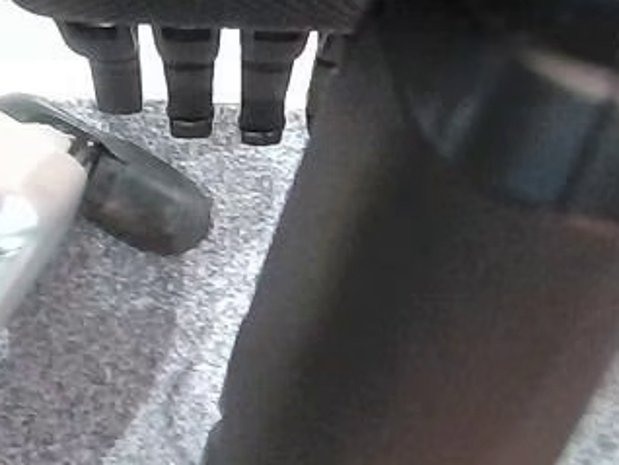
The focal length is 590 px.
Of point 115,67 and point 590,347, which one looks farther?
point 115,67

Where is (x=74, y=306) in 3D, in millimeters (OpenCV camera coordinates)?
(-187, 60, 458)

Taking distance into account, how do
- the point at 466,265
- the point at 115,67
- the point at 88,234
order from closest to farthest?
1. the point at 466,265
2. the point at 115,67
3. the point at 88,234

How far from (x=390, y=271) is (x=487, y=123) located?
17 millimetres

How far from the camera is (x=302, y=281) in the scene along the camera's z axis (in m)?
0.069

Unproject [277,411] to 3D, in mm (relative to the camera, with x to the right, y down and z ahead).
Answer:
(-4, 21, 73)

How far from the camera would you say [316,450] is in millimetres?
70

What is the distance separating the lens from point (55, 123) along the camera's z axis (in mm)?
413

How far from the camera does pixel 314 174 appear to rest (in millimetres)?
69

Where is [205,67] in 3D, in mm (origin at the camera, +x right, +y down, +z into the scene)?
(-29, -47, 162)

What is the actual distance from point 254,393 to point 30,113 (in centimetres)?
41.0

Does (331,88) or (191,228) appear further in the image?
(191,228)

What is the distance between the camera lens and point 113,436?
18.53 inches

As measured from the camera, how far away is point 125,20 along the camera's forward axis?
84mm

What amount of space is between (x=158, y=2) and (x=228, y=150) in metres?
0.414

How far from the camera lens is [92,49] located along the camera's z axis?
0.433 feet

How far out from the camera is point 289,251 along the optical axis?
0.072m

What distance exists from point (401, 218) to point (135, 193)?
0.392 metres

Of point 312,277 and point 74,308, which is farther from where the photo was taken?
point 74,308

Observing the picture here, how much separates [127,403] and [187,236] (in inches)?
5.66

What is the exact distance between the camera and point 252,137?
0.201 m

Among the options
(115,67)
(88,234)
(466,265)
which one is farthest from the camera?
(88,234)
